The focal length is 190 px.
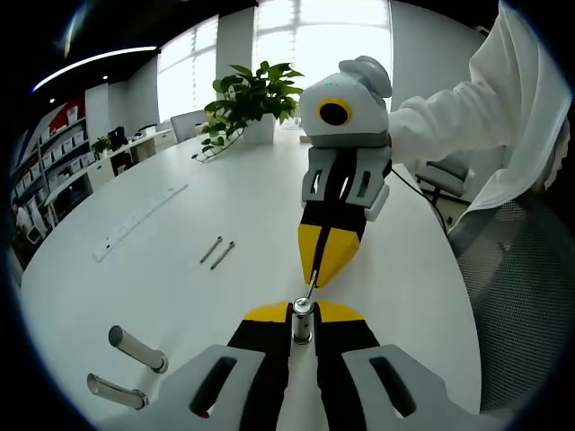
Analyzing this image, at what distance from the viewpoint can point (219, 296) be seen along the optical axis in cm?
18.1

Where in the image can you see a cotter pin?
[310,292]

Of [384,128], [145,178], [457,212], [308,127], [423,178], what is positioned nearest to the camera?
[384,128]

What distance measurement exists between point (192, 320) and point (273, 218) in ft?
0.64

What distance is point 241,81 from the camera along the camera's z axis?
1.841ft

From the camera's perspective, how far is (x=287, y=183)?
41.0 centimetres

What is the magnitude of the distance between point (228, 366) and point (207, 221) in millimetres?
277

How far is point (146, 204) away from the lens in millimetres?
341

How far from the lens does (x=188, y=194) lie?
1.223ft

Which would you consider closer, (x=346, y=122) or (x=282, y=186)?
(x=346, y=122)

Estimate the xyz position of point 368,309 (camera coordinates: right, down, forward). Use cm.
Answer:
(7.2, 9.4, 17.2)

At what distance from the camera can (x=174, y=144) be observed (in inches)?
96.04

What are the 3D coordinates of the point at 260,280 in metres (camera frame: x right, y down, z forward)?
(-0.044, 0.069, 0.203)

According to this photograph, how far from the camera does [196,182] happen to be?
16.67 inches

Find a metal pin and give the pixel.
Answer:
(303, 328)

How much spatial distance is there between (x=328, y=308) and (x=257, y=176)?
1.301 feet

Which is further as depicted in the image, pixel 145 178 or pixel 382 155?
pixel 145 178

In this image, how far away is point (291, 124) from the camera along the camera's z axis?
4.152 ft

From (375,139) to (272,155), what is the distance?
48.4 centimetres
